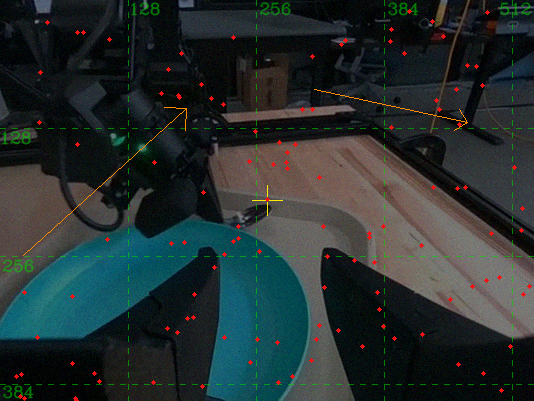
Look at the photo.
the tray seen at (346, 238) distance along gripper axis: 28.5 centimetres
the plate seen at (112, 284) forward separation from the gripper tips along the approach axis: 21.0 centimetres
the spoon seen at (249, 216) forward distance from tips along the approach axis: 31.5 centimetres
